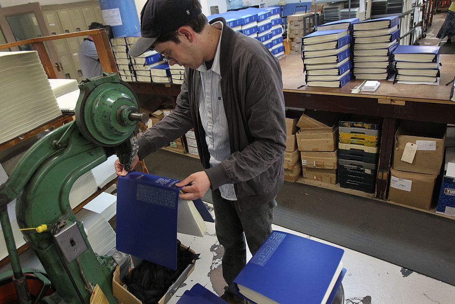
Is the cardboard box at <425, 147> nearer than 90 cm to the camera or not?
no
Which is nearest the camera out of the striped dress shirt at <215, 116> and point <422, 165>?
the striped dress shirt at <215, 116>
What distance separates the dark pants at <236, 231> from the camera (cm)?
159.3 cm
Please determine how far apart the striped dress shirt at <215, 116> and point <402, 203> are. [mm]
1571 mm
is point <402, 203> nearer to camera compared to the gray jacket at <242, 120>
no
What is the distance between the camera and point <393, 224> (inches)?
85.1 in
